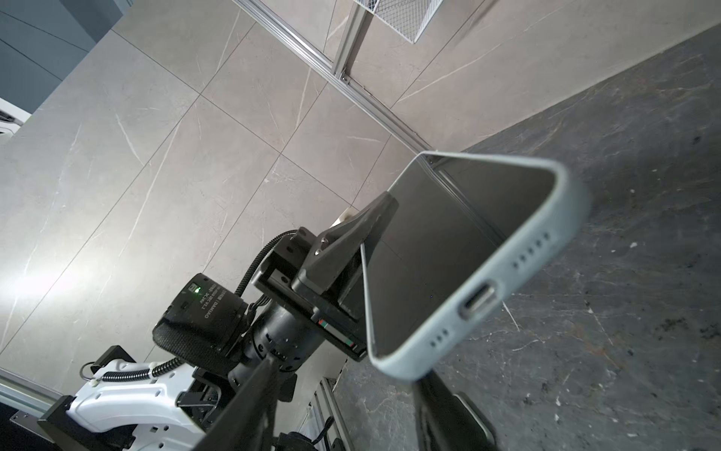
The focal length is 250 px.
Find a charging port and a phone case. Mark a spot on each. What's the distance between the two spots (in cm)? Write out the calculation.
Charging port: pixel (484, 295), depth ≈ 6.1 cm
Phone case: pixel (552, 226), depth ≈ 5.5 cm
Difference in the image plane ≈ 1.9 cm
Depth difference = 6.1 − 5.5 = 0.6 cm
Total distance = √(difference in the image plane² + depth difference²) = √(1.9² + 0.6²) = 2.0 cm
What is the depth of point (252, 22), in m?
0.73
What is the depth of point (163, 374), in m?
0.27
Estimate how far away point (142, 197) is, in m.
0.63
